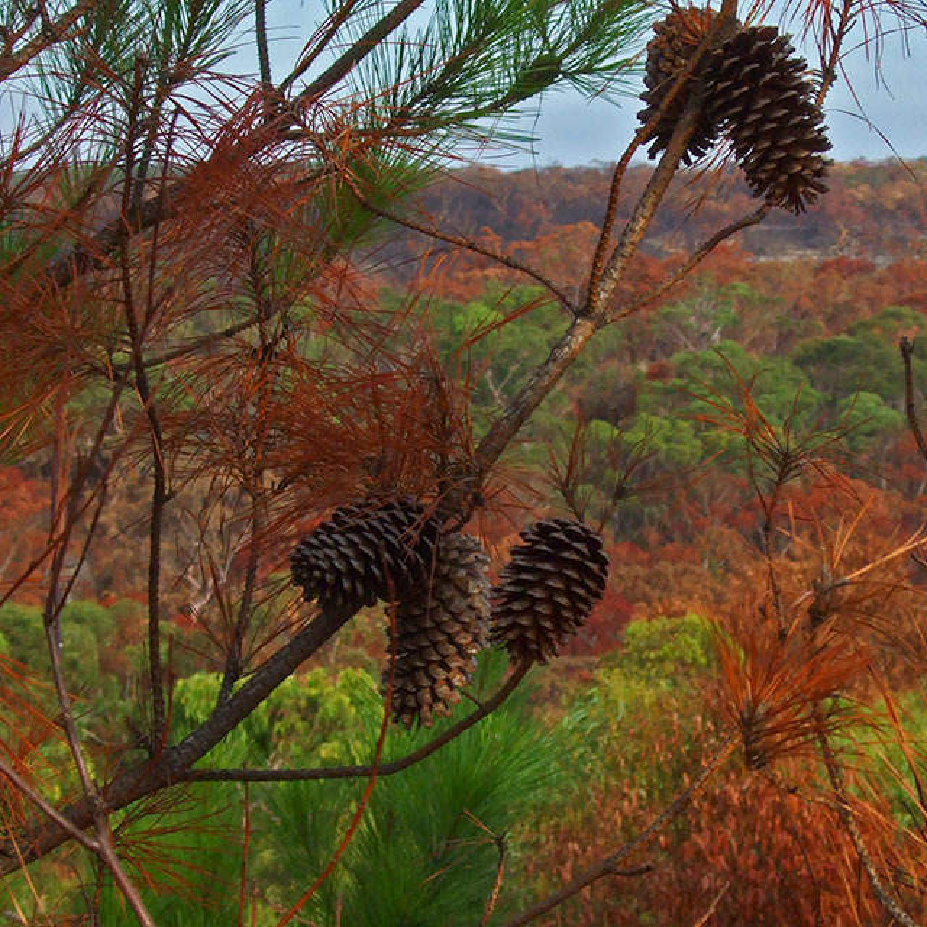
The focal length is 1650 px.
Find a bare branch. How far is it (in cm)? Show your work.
Position in the image: (468, 245)
Edges: (352, 190), (575, 306)
Apparent size = sqrt((575 - 352)**2 + (306 - 190)**2) = 251 px
Physical size ~ 16.4 cm
Depth = focal length * physical size / apparent size = 1650 * 16.4 / 251 = 107.8 cm
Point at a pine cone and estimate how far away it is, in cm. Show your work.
Position in the image: (441, 632)
Edges: (410, 726), (470, 536)
Apparent size = sqrt((470 - 410)**2 + (726 - 536)**2) = 199 px
Physical size ~ 12.5 cm
Depth = focal length * physical size / apparent size = 1650 * 12.5 / 199 = 103.6 cm
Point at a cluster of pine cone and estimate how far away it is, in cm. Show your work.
Position in the image: (451, 593)
Edges: (294, 575), (590, 607)
Apparent size = sqrt((590 - 294)**2 + (607 - 575)**2) = 298 px
Physical size ~ 18.4 cm
Depth = focal length * physical size / apparent size = 1650 * 18.4 / 298 = 101.9 cm
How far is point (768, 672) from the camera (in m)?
1.166
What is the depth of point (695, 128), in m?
1.103
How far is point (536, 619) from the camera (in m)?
1.009
